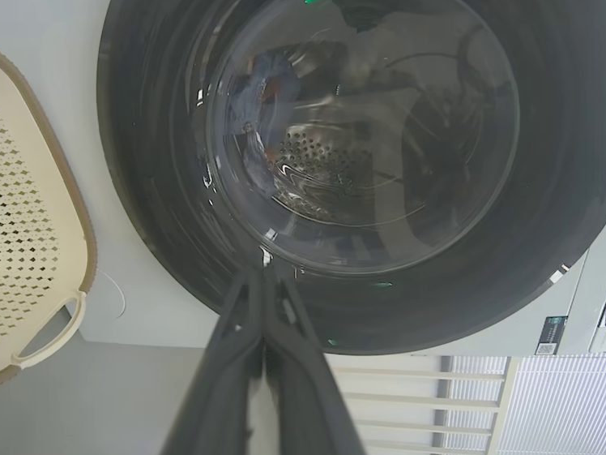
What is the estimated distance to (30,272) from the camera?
18.54 inches

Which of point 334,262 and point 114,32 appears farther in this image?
point 334,262

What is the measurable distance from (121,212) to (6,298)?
16.3cm

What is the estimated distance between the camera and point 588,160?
32.9 centimetres

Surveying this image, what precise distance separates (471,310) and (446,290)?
29 millimetres

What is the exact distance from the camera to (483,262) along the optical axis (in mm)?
403

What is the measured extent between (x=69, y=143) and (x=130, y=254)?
15.5cm

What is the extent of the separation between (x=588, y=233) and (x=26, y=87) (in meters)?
0.554

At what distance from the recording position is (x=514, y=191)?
14.86 inches

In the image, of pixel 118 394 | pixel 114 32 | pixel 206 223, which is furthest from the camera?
pixel 118 394

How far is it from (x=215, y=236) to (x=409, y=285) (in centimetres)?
21.2

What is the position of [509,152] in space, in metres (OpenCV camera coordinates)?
(0.188, -0.068, 0.370)

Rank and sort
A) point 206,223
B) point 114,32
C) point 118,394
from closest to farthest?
1. point 114,32
2. point 206,223
3. point 118,394

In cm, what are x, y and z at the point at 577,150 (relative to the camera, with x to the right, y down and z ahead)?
(22.3, -6.3, 33.2)

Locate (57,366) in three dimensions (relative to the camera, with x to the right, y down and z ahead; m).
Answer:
(-0.368, 0.210, 0.586)

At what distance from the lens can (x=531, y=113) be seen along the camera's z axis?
1.133 feet

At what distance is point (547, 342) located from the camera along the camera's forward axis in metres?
0.471

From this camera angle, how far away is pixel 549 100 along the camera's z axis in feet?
1.085

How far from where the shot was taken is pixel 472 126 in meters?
0.381

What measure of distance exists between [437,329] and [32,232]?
0.485 m

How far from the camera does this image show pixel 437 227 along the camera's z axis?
0.424 metres

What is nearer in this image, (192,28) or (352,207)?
(192,28)
